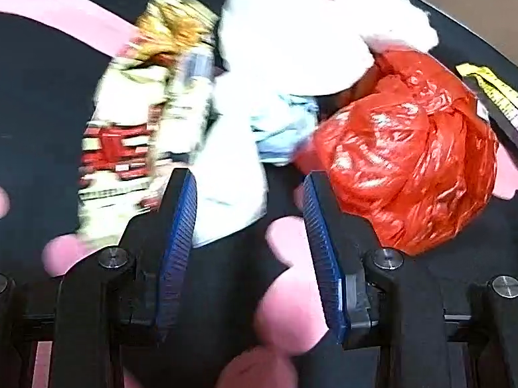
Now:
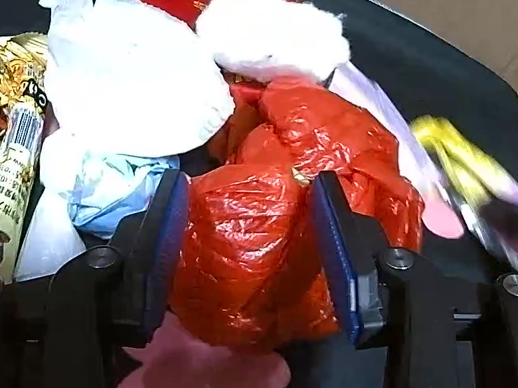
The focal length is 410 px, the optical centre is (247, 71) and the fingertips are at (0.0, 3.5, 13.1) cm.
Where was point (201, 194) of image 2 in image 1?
[365, 112]
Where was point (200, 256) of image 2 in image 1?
[360, 157]
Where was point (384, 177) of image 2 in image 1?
[473, 118]
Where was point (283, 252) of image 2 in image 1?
[419, 160]
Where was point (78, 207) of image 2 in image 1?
[253, 129]
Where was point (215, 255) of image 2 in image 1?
[374, 157]
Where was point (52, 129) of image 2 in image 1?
[220, 72]
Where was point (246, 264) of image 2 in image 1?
[395, 166]
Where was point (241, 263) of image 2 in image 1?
[392, 164]
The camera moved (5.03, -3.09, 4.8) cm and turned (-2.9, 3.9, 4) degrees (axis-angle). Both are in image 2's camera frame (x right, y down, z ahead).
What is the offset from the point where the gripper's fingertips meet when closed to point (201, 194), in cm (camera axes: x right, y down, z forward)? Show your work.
Match in image 1: (365, 112)
Lens distortion: small
Without the rotation = (365, 112) rotated by (2.9, -3.9, -4) degrees = (337, 83)
Parallax in x = 337 - 201 = 136 px
Pixels from centre = 337 - 247 = 90 px
Depth = (focal length * move right - pixels from centre * move ahead) / parallax = (410 * 5.03 - 90 * 4.8) / 136 = (2062.3 - 432) / 136 = 1630.3 / 136 = 12.0 cm
Right of the camera = (x - centre x) * depth / focal length = (201 - 247) * 12.0 / 410 = -1.3 cm
Down from the camera = (y - centre y) * depth / focal length = (194 - 71) * 12.0 / 410 = 3.6 cm
From the fingertips = (right, down, depth) - fingertips = (-1.3, 3.6, 12.0) - (0.0, 3.5, 13.1) = (-1.3, 0.1, -1.1) cm
If I closed now, would that point be between the fingertips? yes
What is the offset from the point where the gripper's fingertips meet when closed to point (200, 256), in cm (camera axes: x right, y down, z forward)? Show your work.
Match in image 1: (360, 157)
Lens distortion: large, but it mostly cancels out here
Without the rotation = (360, 157) rotated by (2.9, -3.9, -4) degrees = (334, 127)
Parallax in x = 334 - 200 = 134 px
Pixels from centre = 334 - 247 = 87 px
Depth = (focal length * move right - pixels from centre * move ahead) / parallax = (410 * 5.03 - 87 * 4.8) / 134 = (2062.3 - 417.6) / 134 = 1644.7 / 134 = 12.3 cm
Right of the camera ≈ -1.5 cm
Down from the camera ≈ 6.0 cm
From the fingertips = (right, down, depth) - fingertips = (-1.5, 6.0, 12.3) - (0.0, 3.5, 13.1) = (-1.5, 2.5, -0.8) cm
If I closed now, would that point be between the fingertips? no
